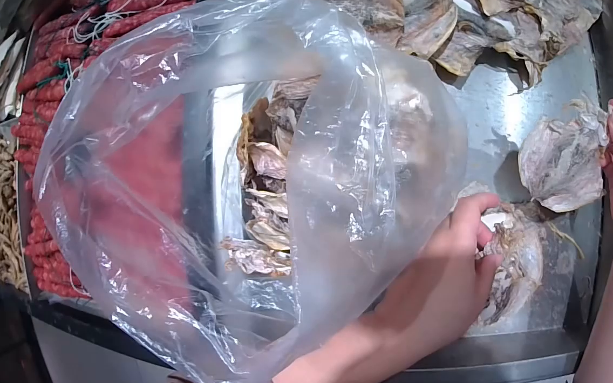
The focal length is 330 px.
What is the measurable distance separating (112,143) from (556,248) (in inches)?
16.31

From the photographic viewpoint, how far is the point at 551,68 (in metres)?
0.275

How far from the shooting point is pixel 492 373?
9.76 inches

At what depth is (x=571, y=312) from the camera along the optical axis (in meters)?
0.281

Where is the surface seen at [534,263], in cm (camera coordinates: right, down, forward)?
(23.2, 7.3, 27.6)

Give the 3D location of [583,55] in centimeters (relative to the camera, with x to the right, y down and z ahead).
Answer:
(31.8, -17.0, 26.5)

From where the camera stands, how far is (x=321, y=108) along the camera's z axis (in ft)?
0.488

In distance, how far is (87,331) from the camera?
1.183 ft

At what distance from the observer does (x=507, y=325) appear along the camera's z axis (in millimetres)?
297

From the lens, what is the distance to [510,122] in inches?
11.49

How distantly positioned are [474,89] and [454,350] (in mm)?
283

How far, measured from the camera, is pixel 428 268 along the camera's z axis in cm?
22.2

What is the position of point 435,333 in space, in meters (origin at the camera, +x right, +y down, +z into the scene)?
(0.083, 0.095, 0.194)

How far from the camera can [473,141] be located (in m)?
0.302
